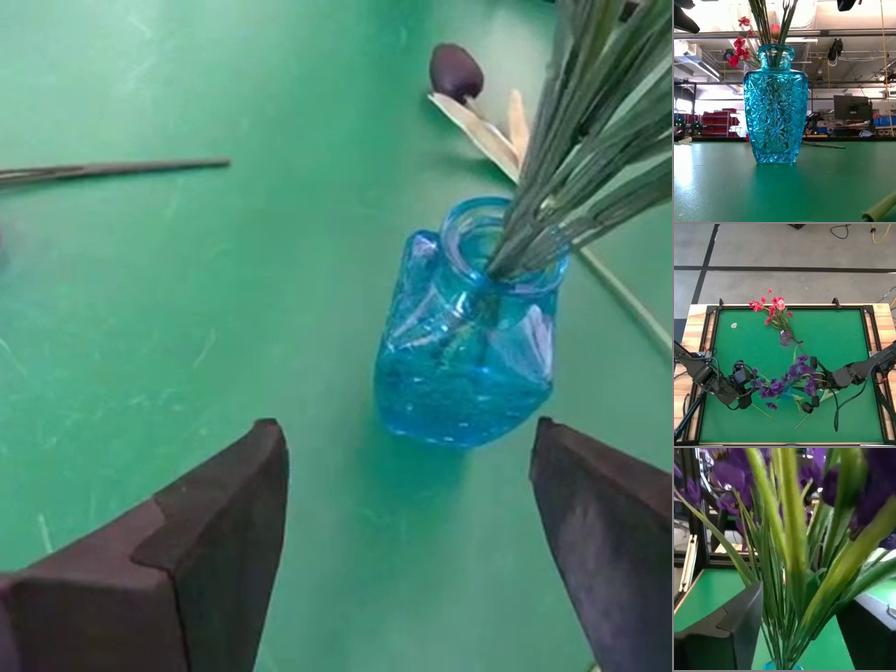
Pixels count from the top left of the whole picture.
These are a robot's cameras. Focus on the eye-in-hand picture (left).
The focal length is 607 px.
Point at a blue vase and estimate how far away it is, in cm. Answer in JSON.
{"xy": [468, 337], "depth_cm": 21.7}
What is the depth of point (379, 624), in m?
0.26
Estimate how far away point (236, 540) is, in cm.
7.4
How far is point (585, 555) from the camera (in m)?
0.09
